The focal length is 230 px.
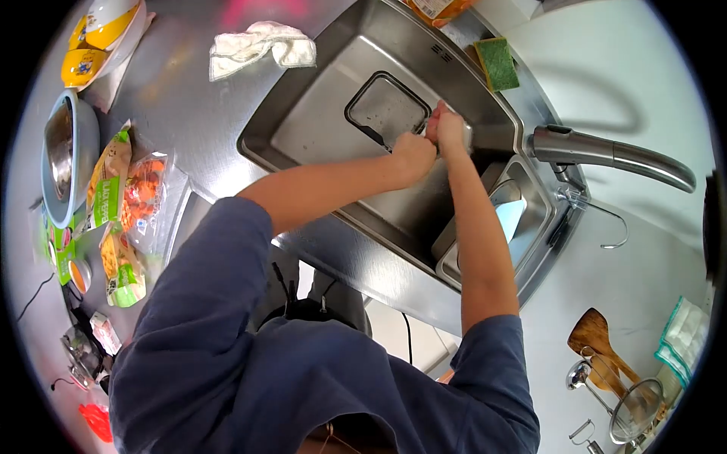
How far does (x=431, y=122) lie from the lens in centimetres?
40.1

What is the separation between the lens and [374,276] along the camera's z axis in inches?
18.26

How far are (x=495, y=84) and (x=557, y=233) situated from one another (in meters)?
0.47

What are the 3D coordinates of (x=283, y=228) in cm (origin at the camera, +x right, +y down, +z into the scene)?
(-8.5, 0.0, 23.6)

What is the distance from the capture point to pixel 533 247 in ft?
1.74

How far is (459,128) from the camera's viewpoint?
362 millimetres

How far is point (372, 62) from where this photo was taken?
487mm

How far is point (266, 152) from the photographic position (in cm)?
48.6

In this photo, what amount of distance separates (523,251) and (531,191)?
0.622ft

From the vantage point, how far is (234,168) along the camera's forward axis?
0.34 m

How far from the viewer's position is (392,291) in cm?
47.7

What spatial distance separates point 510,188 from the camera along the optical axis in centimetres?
49.1

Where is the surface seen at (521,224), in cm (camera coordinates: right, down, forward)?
(47.0, -1.1, 58.4)

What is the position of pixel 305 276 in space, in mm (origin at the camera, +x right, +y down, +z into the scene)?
(-189, 155, 716)

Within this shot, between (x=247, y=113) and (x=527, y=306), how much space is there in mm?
776
